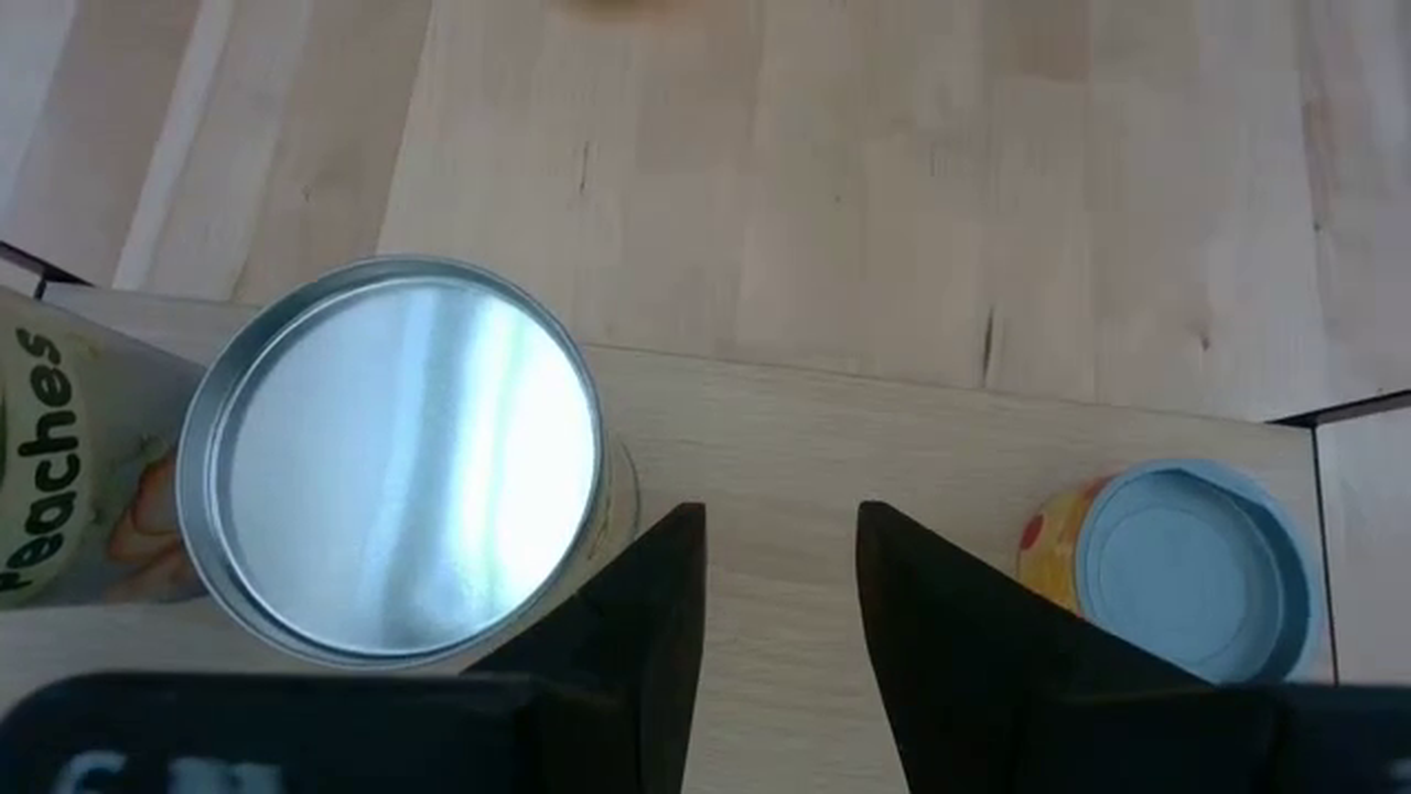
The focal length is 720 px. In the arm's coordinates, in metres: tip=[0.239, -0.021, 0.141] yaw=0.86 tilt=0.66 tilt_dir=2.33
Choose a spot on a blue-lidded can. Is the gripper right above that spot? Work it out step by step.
Blue-lidded can: pixel (1182, 567)
Where the gripper would land: (722, 578)
Error right in the image ≈ 0.121 m
Error up in the image ≈ 0.000 m
Image right, in the arm's axes = (cos(yaw), sin(yaw)) = (cos(0.86), sin(0.86)) = (0.652, 0.758)
Image up, in the arm's axes = (-sin(yaw), cos(yaw)) = (-0.758, 0.652)
Move = error right × image right + error up × image up = 0.121 × (0.652, 0.758) + 0.000 × (-0.758, 0.652) = (0.079, 0.092) m
New position = tip + move = (0.239, -0.021) + (0.079, 0.092) = (0.318, 0.071) m
Distance to move = √(0.079² + 0.092²) = 0.121 m
Lined up (within 0.02 m)? 0.121 ≥ 0.02, so no
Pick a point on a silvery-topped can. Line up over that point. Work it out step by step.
Silvery-topped can: pixel (397, 486)
Where the gripper would land: (722, 578)
Error right in the image ≈ -0.061 m
Error up in the image ≈ 0.007 m
Image right, in the arm's axes = (cos(yaw), sin(yaw)) = (cos(0.86), sin(0.86)) = (0.652, 0.758)
Image up, in the arm's axes = (-sin(yaw), cos(yaw)) = (-0.758, 0.652)
Move = error right × image right + error up × image up = -0.061 × (0.652, 0.758) + 0.007 × (-0.758, 0.652) = (-0.045, -0.042) m
New position = tip + move = (0.239, -0.021) + (-0.045, -0.042) = (0.194, -0.063) m
Distance to move = √((-0.045)² + (-0.042)²) = 0.062 m
Lined up before the move (within 0.02 m)? 0.062 ≥ 0.02, so no
